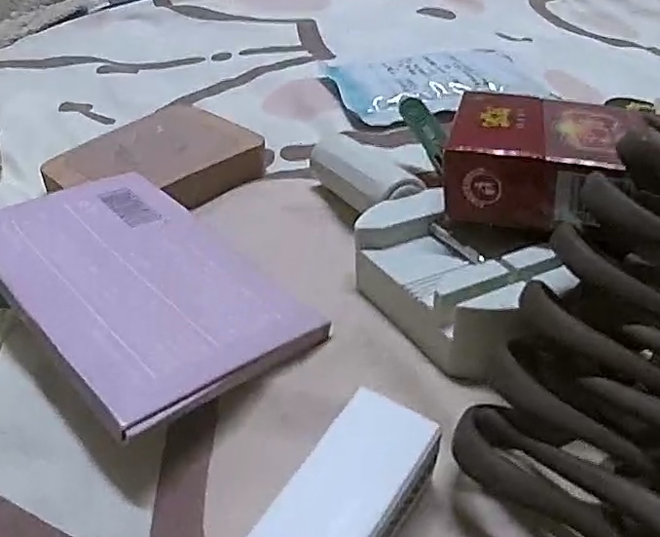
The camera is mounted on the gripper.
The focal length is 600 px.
What's the distance from my viewpoint to point 461,455 (cm)? Round it. Answer in JSON.
Answer:
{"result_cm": 11}
Looking at this photo, what's the depth of point 273,202 (cm)? Round it. Answer in JSON.
Answer:
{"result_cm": 21}
Point 402,20 and point 587,244: which is further from the camera? Answer in JSON.
Answer:
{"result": "point 402,20"}
